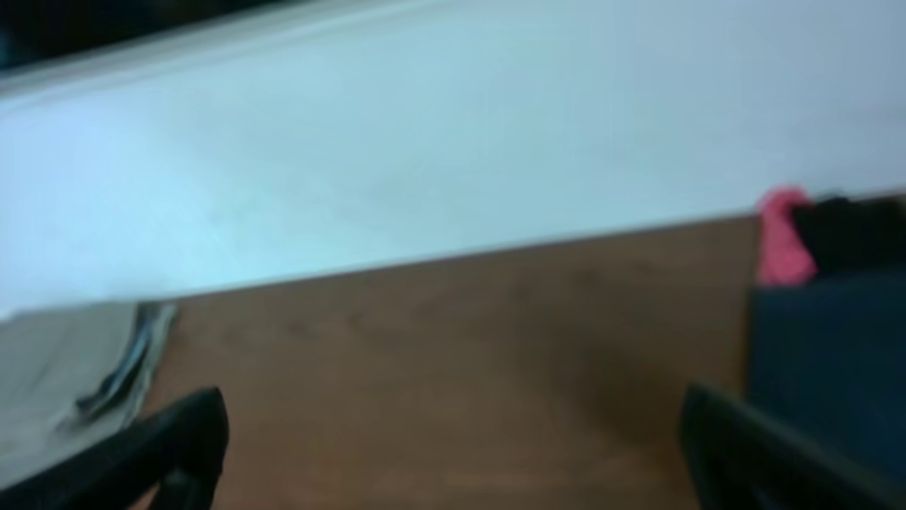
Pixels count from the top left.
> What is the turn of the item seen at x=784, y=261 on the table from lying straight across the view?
65 deg
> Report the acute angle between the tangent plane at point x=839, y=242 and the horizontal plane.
9 deg
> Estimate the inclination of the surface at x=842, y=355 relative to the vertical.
82 deg
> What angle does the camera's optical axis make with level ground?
42 deg
